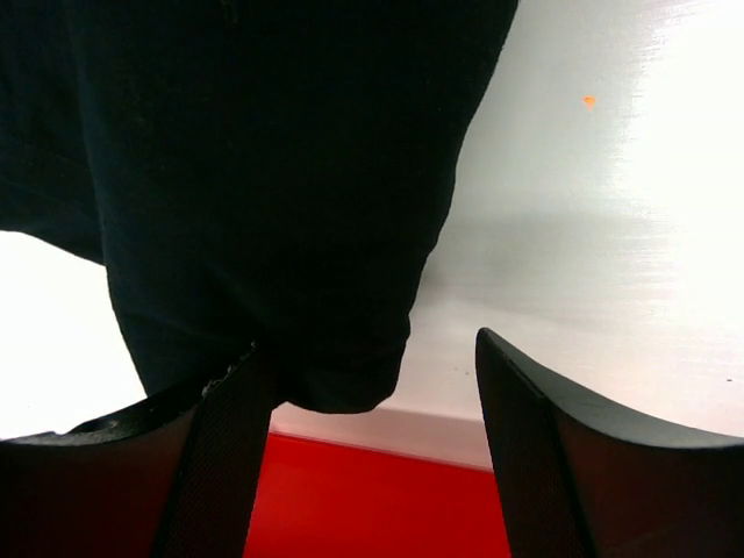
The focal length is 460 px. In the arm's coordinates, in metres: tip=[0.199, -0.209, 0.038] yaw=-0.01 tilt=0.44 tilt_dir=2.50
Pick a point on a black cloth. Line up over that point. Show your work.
Black cloth: pixel (247, 156)
Spot straight below the gripper: (373, 337)
Error right in the image ≈ -0.019 m
Error up in the image ≈ 0.067 m
Image right, in the arm's axes = (cos(yaw), sin(yaw)) = (cos(-0.01), sin(-0.01)) = (1.000, -0.010)
Image up, in the arm's axes = (-sin(yaw), cos(yaw)) = (0.010, 1.000)
Move = error right × image right + error up × image up = -0.019 × (1.000, -0.010) + 0.067 × (0.010, 1.000) = (-0.018, 0.067) m
Target = tip + move = (0.199, -0.209) + (-0.018, 0.067) = (0.181, -0.142) m
Length of the move = √((-0.018)² + 0.067²) = 0.069 m
Lined up to begin with (within 0.02 m)? 0.069 ≥ 0.02, so no
